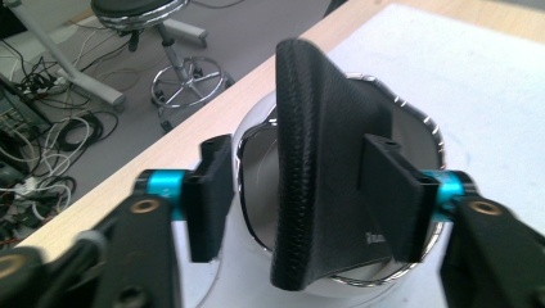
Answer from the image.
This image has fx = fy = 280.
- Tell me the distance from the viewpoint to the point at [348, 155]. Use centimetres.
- 12.0 centimetres
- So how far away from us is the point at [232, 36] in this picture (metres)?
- 1.583 metres
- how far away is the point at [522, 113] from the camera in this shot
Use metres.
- 0.273 metres
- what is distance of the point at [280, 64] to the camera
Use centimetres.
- 11.8 centimetres
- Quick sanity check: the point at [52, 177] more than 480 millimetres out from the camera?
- yep
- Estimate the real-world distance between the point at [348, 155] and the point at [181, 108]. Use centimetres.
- 114.7 centimetres
